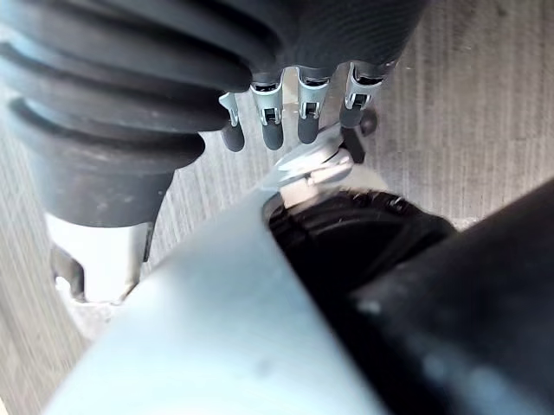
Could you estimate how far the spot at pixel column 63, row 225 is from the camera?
~5.3 in.
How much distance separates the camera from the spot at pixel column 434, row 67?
~19.9 in.
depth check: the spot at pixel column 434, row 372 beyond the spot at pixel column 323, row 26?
No.
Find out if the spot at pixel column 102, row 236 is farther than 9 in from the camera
No.
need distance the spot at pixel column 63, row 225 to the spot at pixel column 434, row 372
~6.5 in.
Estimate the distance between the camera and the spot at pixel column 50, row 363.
~36.7 in.
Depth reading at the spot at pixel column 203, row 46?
~2.8 in.
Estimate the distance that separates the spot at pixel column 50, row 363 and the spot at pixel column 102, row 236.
~46.2 in.
